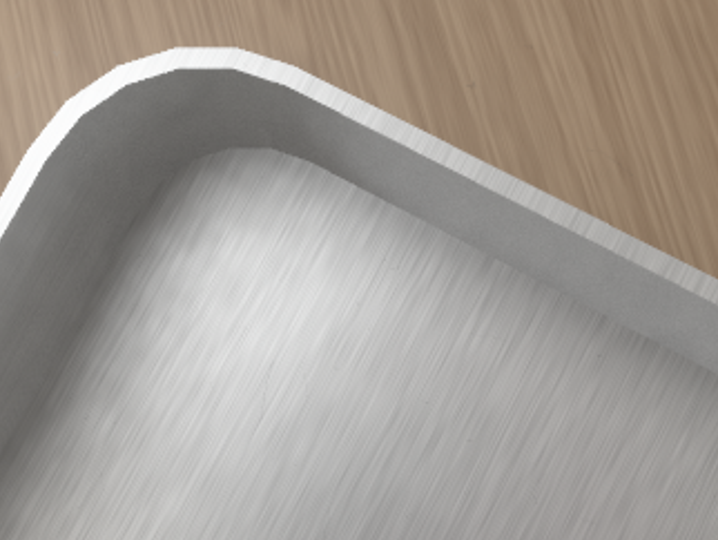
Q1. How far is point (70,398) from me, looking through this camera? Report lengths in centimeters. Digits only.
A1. 26.0

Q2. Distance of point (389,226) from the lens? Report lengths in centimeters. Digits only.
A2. 26.3

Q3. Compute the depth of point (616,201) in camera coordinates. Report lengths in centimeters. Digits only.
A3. 26.6

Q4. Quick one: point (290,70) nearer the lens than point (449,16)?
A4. yes

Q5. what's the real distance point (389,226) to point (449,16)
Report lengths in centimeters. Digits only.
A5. 6.1

